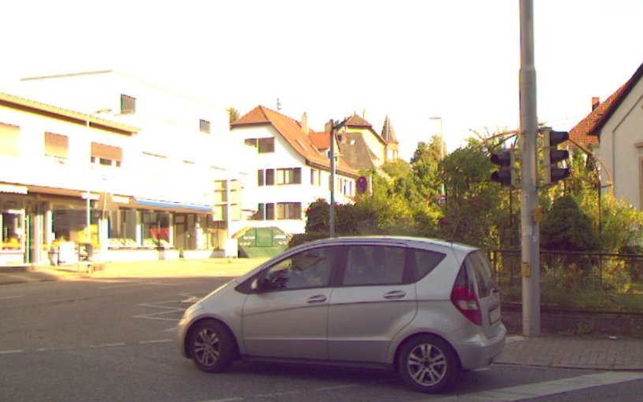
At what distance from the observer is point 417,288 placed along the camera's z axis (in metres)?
8.03

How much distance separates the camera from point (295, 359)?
27.6ft

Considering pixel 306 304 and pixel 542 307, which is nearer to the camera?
pixel 306 304

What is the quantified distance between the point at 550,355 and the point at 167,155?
3759 centimetres

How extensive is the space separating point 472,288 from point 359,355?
4.55 feet

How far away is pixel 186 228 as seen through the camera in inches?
2174

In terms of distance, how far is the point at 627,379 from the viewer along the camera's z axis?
895 centimetres

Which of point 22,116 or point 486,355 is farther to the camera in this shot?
point 22,116

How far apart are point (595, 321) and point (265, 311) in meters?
5.85

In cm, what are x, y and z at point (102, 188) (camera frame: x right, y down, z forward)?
(-1106, -59, 3983)

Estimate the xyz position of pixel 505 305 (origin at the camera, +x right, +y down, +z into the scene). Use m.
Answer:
(1.95, 1.07, 8.12)

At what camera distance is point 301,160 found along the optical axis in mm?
69220

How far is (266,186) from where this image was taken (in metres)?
70.2

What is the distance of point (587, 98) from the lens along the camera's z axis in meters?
71.1

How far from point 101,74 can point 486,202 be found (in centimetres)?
3011

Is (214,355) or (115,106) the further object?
(115,106)

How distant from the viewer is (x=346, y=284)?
27.3ft

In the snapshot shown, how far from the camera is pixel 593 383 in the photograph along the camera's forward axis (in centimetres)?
857

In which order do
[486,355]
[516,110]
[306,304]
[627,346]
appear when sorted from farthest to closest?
[516,110], [627,346], [306,304], [486,355]

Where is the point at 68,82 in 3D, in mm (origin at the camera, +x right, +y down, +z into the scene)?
(-13951, -6307, 43707)

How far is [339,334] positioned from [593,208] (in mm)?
13157

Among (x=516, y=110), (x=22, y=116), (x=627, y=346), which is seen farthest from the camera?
(x=22, y=116)

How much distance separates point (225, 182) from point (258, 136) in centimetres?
2852
